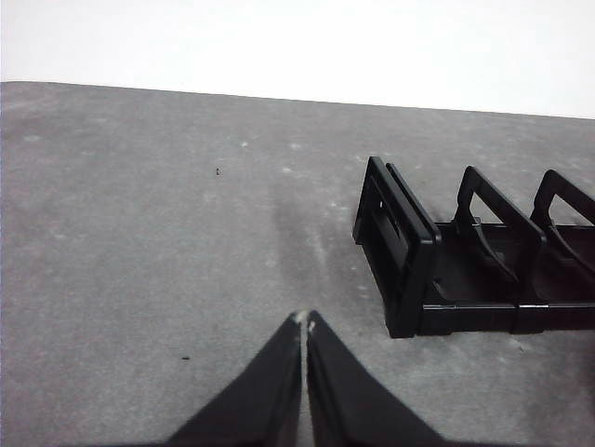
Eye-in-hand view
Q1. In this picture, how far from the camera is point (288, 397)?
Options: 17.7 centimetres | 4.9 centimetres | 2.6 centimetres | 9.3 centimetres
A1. 9.3 centimetres

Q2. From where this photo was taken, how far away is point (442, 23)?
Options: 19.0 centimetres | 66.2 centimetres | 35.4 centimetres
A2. 66.2 centimetres

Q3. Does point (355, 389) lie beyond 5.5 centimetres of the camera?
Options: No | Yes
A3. Yes

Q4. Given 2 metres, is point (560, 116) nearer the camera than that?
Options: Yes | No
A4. Yes

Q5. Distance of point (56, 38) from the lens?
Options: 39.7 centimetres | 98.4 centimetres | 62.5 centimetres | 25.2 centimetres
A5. 62.5 centimetres

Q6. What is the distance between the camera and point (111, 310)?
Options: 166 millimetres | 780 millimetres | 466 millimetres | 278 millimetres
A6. 278 millimetres

